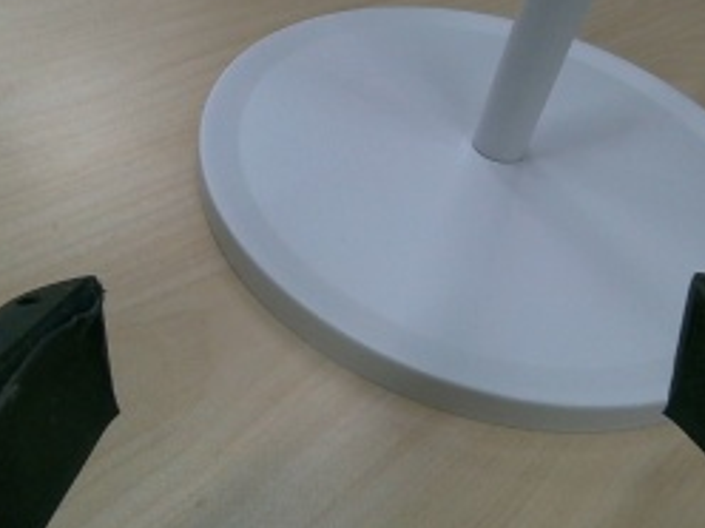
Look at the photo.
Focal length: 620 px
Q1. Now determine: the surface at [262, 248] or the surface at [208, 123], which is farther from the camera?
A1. surface at [208, 123]

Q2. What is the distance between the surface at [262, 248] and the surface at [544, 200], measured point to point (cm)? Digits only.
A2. 9.7

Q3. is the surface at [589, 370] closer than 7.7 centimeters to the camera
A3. no

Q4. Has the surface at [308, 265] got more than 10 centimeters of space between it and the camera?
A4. yes

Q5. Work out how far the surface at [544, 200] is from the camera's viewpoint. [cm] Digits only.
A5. 20.8

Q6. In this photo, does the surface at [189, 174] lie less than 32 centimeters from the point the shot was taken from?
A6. yes

